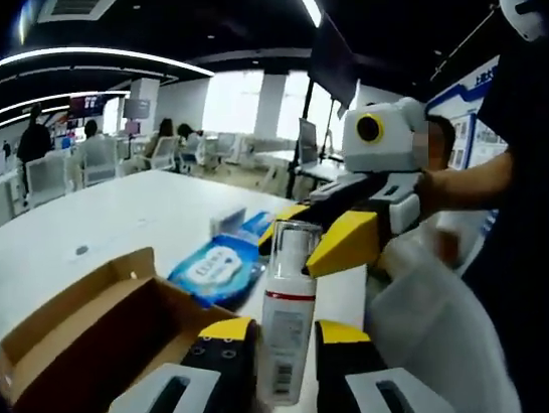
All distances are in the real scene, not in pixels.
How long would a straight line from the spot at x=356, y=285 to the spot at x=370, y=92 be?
About 14.0 feet.
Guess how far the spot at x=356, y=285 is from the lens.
About 1.3 feet.
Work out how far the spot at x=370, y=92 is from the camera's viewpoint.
About 11.4 feet.
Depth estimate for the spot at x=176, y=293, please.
About 0.7 feet.
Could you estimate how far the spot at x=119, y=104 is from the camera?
About 13.7 feet.
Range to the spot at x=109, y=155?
About 6.1 feet.
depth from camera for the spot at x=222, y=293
About 1.0 feet.
